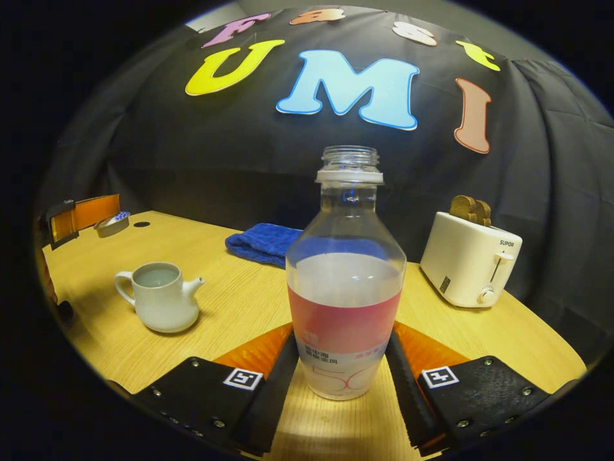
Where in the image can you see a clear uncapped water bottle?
(345, 301)

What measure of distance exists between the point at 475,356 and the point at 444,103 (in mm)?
679

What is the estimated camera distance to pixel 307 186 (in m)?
0.485

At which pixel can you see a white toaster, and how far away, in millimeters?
(470, 259), 241 millimeters

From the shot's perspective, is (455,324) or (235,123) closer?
(455,324)

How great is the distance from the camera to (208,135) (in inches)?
18.74

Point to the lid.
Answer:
[114, 222]

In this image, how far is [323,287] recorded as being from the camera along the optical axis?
76mm

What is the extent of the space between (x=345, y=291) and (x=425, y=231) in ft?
1.631

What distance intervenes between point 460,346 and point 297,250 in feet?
0.871

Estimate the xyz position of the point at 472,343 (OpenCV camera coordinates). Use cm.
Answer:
(21.7, 17.8, 16.4)

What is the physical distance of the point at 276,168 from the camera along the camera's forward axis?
0.482 meters

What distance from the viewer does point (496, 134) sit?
0.361m

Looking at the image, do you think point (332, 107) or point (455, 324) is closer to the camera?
point (455, 324)

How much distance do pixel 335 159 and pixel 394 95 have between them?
0.531 metres

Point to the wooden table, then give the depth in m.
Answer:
(236, 301), 0.251 m

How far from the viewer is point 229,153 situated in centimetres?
48.6

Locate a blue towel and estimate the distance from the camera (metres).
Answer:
(265, 242), 0.400 metres

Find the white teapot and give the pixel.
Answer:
(160, 298)

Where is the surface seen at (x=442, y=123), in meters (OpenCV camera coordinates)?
(0.353, -0.342, 0.392)

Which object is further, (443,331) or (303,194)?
(303,194)

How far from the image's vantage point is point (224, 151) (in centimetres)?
48.5

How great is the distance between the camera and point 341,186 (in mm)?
81
